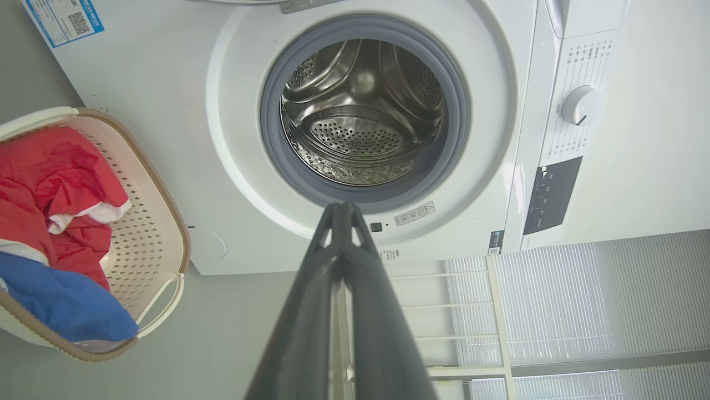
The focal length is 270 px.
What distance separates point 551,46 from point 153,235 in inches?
27.58

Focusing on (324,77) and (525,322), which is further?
(525,322)

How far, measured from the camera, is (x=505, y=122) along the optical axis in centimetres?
42.4

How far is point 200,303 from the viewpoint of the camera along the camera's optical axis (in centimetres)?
70.2

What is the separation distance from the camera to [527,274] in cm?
161.3

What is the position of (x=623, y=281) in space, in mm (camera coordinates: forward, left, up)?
(1466, -1539, -511)

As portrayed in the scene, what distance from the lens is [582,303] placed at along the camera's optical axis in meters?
1.50

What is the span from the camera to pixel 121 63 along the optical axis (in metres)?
0.40

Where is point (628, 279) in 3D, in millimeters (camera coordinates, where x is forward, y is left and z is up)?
(1460, -1565, -498)

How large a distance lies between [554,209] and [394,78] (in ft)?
1.60

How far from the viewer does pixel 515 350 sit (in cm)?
151.4

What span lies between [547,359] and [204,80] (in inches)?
79.49

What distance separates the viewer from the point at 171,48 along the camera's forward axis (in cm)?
38.5

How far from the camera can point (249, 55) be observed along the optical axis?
0.40 meters

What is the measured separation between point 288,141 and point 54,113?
1.011ft

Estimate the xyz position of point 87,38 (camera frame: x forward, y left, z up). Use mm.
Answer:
(383, 396, 230)

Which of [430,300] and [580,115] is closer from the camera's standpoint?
[580,115]

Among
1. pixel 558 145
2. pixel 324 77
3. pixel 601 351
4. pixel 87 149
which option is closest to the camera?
pixel 87 149

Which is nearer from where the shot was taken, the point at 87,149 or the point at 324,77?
the point at 87,149

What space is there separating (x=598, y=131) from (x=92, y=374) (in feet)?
3.11

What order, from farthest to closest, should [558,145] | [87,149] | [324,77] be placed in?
1. [324,77]
2. [558,145]
3. [87,149]

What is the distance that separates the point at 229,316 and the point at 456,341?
1.34 meters

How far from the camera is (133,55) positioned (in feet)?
1.29
